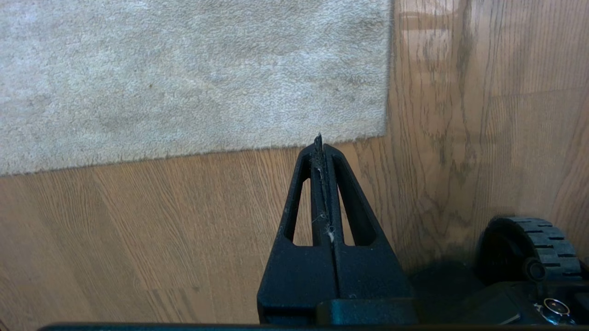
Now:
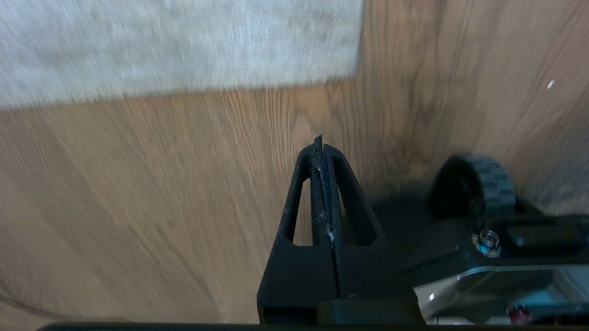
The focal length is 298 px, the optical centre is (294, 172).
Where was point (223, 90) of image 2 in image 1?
[257, 149]
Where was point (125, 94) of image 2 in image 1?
[167, 154]
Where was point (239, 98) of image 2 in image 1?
[271, 156]
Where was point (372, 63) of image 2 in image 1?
[399, 122]
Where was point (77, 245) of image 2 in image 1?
[100, 310]
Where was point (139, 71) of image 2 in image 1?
[182, 133]
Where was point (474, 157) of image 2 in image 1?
[520, 217]
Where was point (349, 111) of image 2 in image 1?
[379, 170]
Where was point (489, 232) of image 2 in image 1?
[555, 302]
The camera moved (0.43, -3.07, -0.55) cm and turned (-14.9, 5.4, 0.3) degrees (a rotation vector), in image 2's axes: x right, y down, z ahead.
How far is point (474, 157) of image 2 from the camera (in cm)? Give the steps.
Same point in image 1: (520, 217)
Lens distortion: small
Without the rotation = (520, 217) rotated by (14.9, -5.4, -0.3) degrees = (478, 138)
Shift in y = 138 - 157 = -19 px
Pixels from centre = 138 - 172 = -34 px
Depth = (focal length × move down - pixels from centre × move ahead) / shift = (298 × (-3.07) - (-34) × (-0.55)) / (-19) = (-914.86 - 18.7) / (-19) = -933.56 / (-19) = 49.1 cm
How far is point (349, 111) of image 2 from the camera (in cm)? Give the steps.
Same point in image 1: (379, 170)
Lens distortion: small
Without the rotation = (379, 170) rotated by (14.9, -5.4, -0.3) degrees = (351, 91)
Shift in y = 91 - 111 = -20 px
Pixels from centre = 91 - 172 = -81 px
Depth = (focal length × move down - pixels from centre × move ahead) / shift = (298 × (-3.07) - (-81) × (-0.55)) / (-20) = (-914.86 - 44.55) / (-20) = -959.41 / (-20) = 48.0 cm
